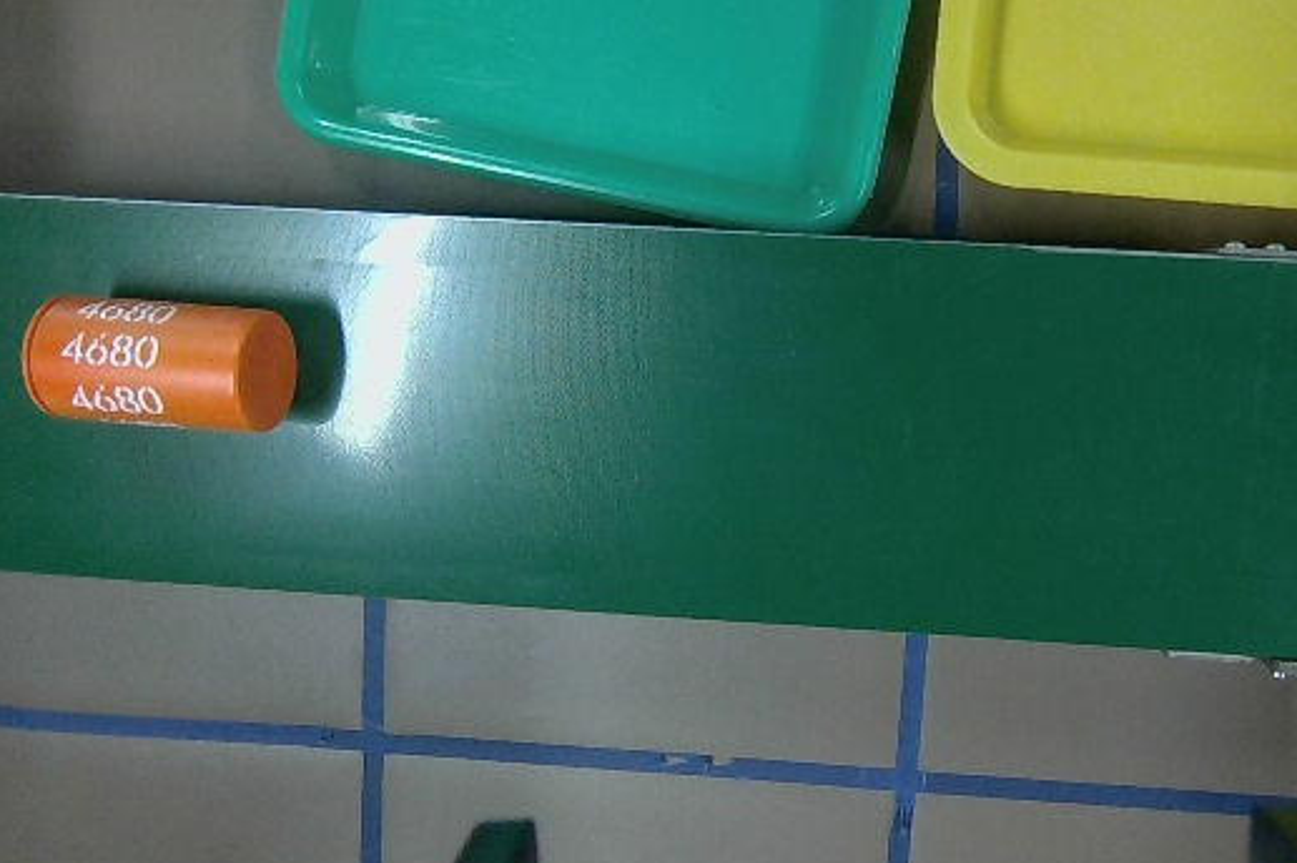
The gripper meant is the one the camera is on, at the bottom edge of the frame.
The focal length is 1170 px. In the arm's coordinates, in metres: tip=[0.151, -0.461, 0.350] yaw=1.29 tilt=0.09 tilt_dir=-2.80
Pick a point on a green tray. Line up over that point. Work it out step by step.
Green tray: at (640, 11)
Going straight down, the gripper lands at: (874, 542)
Gap right in the image ≈ -0.095 m
Gap up in the image ≈ 0.219 m
Image right, in the arm's axes = (cos(yaw), sin(yaw)) = (cos(1.29), sin(1.29)) = (0.277, 0.961)
Image up, in the arm's axes = (-sin(yaw), cos(yaw)) = (-0.961, 0.277)
Move = gap right × image right + gap up × image up = -0.095 × (0.277, 0.961) + 0.219 × (-0.961, 0.277) = (-0.237, -0.031) m
New position = tip + move = (0.151, -0.461) + (-0.237, -0.031) = (-0.086, -0.492) m
Distance to move = √((-0.237)² + (-0.031)²) = 0.239 m
Lined up before the move (within 0.02 m)? 0.239 ≥ 0.02, so no
